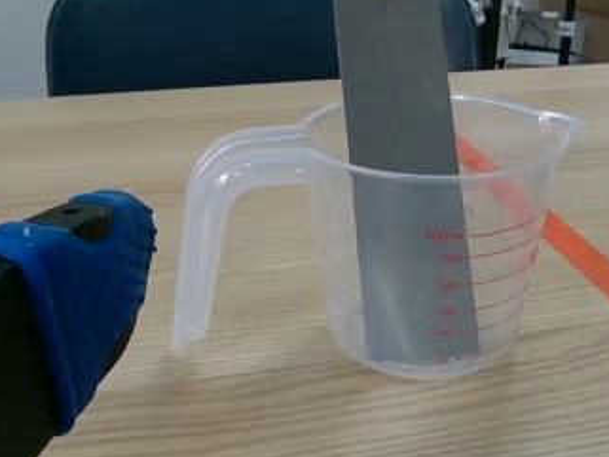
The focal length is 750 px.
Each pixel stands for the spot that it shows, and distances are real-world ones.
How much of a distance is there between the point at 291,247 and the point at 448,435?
0.148 metres

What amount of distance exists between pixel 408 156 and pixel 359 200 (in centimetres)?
6.2

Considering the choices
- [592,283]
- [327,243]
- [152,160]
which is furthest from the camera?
[152,160]

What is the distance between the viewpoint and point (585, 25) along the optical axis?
8.045ft

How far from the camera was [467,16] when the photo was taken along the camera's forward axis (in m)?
0.785

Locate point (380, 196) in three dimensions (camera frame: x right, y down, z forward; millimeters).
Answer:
(23, -10, 227)

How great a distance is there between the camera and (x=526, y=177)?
22.5 cm

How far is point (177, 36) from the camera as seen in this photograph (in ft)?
2.452

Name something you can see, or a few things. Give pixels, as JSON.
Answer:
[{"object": "clear beaker", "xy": [452, 243]}]

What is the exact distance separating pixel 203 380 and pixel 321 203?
0.081 m

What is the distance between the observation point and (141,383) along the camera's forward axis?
274 mm

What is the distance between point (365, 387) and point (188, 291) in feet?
0.241

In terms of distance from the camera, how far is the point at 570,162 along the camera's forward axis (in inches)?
18.70

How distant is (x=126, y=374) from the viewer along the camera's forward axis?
27.9 centimetres

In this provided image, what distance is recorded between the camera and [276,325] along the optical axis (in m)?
0.309

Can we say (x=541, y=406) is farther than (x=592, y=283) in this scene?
No

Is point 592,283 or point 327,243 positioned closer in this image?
point 327,243

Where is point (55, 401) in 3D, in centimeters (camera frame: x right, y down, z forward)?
(-3.5, 2.4, 10.6)
